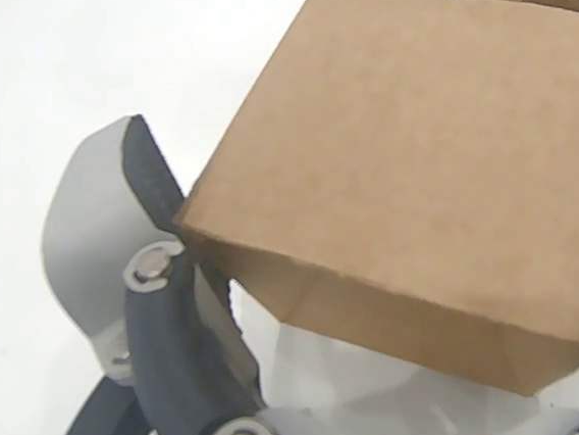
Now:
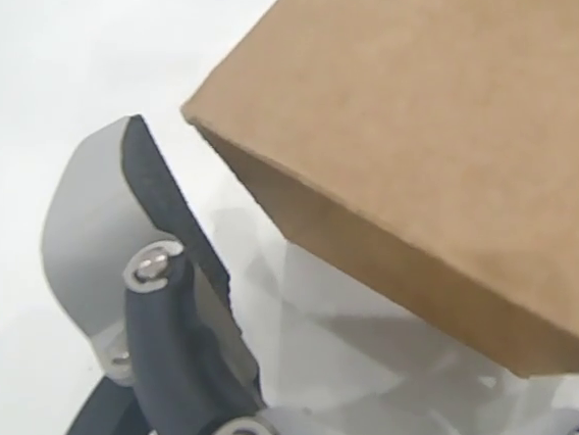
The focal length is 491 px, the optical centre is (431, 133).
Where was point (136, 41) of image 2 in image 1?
[204, 38]
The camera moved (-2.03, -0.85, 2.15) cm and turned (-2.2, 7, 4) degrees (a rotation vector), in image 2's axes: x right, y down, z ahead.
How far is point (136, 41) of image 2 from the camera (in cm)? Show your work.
In image 1: (204, 38)
Lens distortion: too large to triangulate
Depth ≈ 18.9 cm
